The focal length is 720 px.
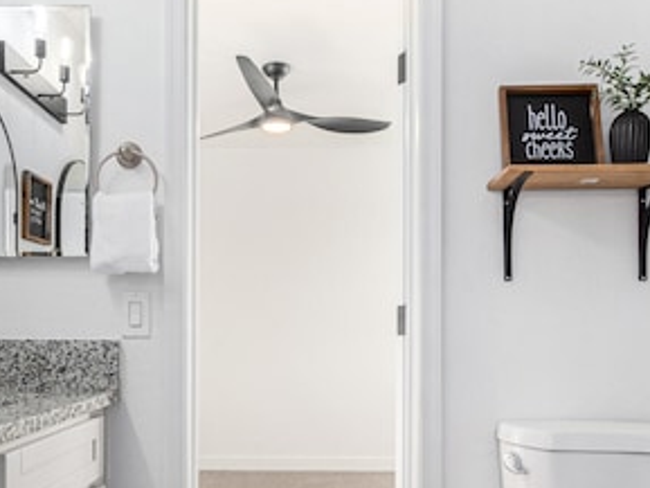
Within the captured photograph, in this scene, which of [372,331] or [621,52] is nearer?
[621,52]

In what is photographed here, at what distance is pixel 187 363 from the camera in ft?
6.11

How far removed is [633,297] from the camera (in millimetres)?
1974

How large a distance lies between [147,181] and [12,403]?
0.68 metres

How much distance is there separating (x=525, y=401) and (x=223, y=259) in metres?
3.52

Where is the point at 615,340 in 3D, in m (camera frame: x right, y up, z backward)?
(0.74, -0.26, -1.96)

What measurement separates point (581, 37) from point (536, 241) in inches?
21.4

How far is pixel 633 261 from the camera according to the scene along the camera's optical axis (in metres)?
1.98

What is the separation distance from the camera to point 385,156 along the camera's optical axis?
17.5 ft

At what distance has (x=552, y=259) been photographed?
197cm

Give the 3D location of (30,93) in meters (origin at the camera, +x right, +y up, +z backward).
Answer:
(-0.78, 0.40, -1.87)

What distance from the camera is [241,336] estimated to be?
5.16 metres

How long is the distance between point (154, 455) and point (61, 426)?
433 millimetres

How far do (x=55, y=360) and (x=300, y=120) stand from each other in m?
2.36

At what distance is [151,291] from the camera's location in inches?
73.5

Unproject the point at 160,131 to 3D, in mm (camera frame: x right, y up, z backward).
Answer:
(-441, 294, -1905)

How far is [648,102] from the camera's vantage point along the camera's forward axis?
6.51 ft

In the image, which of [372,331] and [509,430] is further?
[372,331]

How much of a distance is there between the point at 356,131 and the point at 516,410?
2.49 metres

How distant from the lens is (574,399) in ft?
6.35
